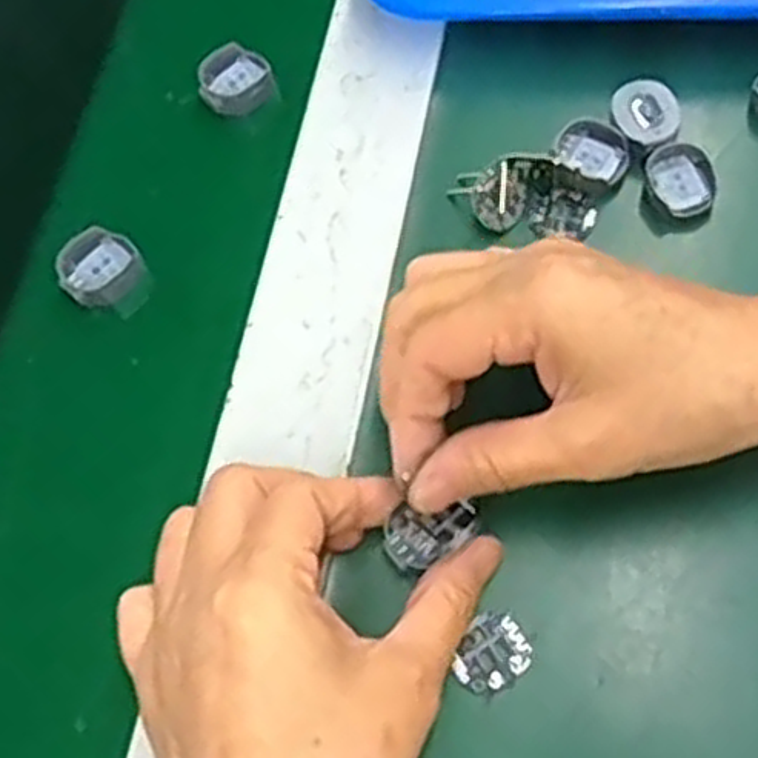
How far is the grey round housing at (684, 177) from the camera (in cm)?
40.5
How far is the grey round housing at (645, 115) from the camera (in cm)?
41.2
